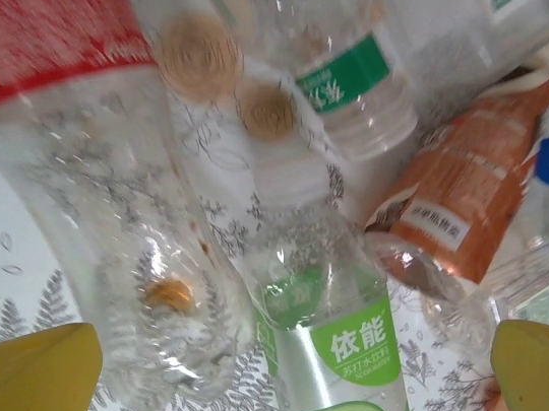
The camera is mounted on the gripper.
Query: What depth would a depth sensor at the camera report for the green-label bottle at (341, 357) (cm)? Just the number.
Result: 16.2
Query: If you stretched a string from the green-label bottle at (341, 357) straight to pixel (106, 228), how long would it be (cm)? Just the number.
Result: 10.4
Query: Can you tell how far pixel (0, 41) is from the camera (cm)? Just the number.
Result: 10.5
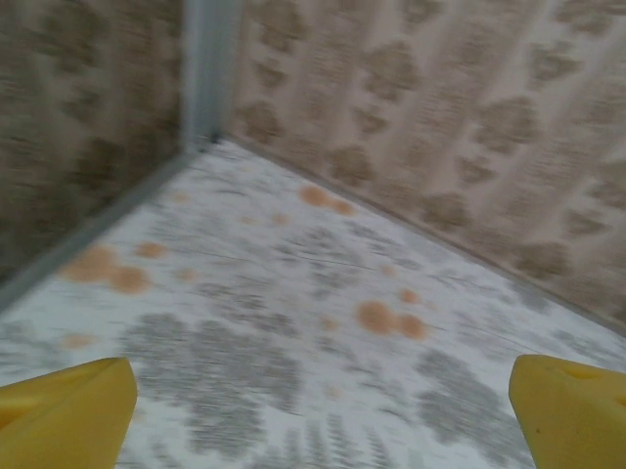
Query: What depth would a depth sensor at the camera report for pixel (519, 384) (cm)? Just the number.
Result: 9.1
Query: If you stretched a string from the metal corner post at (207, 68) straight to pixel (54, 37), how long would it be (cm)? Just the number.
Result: 20.5
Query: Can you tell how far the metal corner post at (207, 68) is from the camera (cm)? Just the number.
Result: 48.6
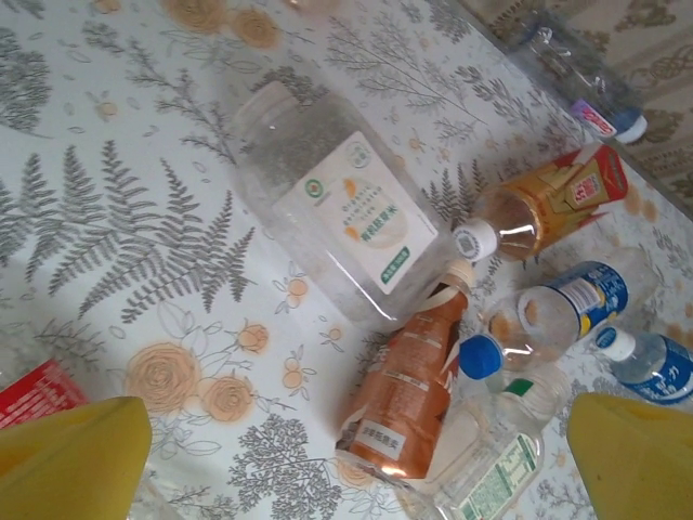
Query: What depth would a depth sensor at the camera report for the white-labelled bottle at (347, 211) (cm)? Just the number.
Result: 25.4
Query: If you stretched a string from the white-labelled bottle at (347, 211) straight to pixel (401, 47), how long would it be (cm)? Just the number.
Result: 18.7
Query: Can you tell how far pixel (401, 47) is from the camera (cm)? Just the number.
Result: 35.5
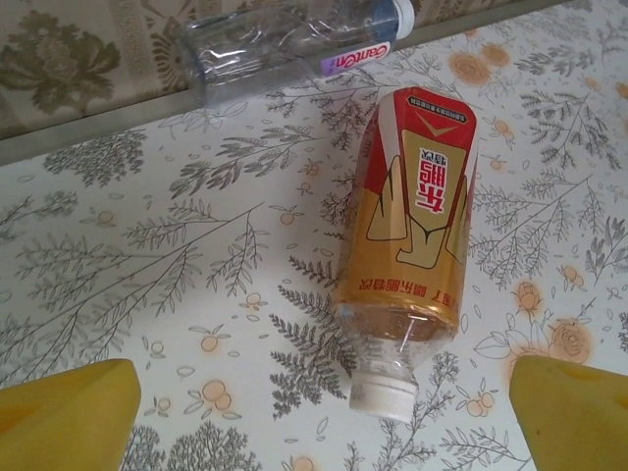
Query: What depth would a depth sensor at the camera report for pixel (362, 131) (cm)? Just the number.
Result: 28.9
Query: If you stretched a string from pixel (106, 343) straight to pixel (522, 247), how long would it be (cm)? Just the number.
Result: 27.5
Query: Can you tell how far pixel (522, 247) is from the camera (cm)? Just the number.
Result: 27.7
